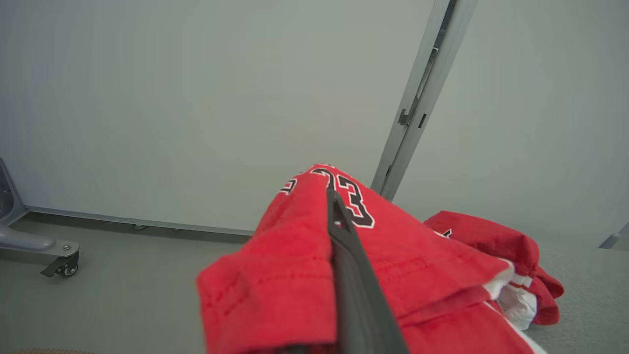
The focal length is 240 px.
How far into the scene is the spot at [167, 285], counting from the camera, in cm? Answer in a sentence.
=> In camera coordinates, the spot at [167, 285] has a depth of 60.0 cm.
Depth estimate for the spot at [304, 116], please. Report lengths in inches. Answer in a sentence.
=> The spot at [304, 116] appears at a camera distance of 22.1 in.
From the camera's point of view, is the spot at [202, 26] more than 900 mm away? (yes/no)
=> No.
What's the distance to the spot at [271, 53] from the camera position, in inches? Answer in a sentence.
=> Looking through the camera, the spot at [271, 53] is about 19.3 in away.
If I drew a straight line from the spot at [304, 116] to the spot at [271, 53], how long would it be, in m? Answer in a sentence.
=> Measured point to point, the spot at [304, 116] and the spot at [271, 53] are 0.148 m apart.
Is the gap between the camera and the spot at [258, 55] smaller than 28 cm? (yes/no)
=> No.
